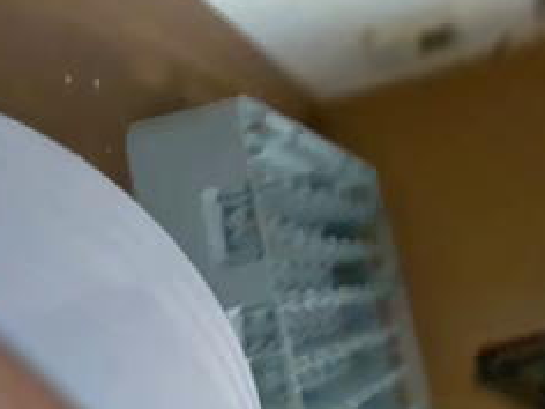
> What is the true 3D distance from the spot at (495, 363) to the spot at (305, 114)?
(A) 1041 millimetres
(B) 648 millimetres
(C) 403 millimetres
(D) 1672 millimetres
(B) 648 millimetres
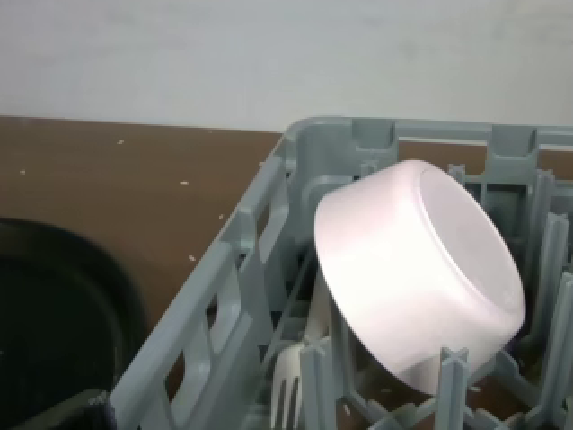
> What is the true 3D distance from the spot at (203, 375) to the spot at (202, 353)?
9 millimetres
